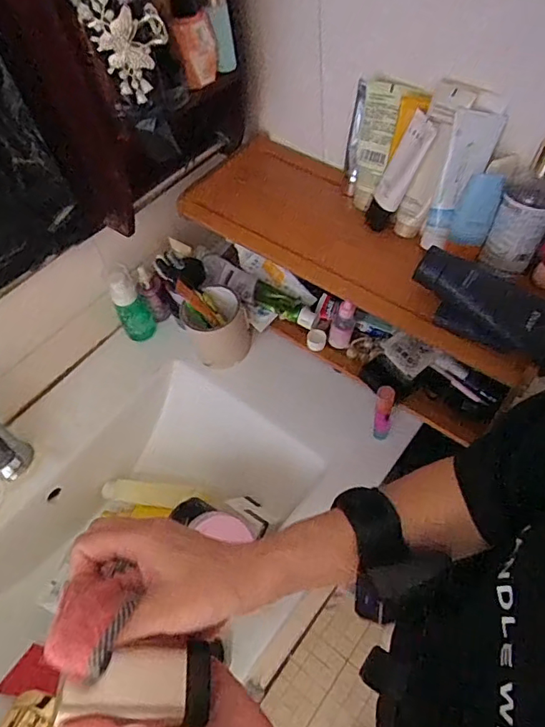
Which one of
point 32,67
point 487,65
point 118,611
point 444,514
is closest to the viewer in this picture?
point 118,611

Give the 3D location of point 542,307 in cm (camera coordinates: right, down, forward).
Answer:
(26.7, -5.6, 48.9)

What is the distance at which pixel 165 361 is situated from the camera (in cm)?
74.3

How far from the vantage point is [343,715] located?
42.64 inches

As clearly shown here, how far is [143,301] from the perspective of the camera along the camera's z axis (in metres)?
0.747

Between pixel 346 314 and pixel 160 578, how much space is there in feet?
1.409

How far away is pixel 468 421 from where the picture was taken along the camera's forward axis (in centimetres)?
63.2

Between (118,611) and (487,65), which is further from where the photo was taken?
(487,65)

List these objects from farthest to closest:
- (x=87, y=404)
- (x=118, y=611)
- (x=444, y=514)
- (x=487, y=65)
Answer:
(x=87, y=404)
(x=487, y=65)
(x=444, y=514)
(x=118, y=611)

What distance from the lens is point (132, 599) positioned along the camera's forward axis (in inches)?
12.11

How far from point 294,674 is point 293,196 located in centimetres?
103.7

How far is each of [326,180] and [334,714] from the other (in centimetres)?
108.4

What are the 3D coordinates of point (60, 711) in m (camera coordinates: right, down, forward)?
(-0.115, 0.190, 0.280)

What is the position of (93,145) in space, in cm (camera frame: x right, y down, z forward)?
(-19.7, -23.9, 54.7)

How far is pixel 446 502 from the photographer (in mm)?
369

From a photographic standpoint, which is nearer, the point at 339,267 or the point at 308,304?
the point at 339,267

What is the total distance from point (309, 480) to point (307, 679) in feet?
2.395

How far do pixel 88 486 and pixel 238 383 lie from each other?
0.851ft

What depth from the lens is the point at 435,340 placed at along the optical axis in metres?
0.538

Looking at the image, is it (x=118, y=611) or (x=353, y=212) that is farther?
(x=353, y=212)

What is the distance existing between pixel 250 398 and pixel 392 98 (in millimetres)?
417

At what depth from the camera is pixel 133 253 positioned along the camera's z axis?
767mm

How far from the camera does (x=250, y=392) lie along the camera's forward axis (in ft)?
2.346
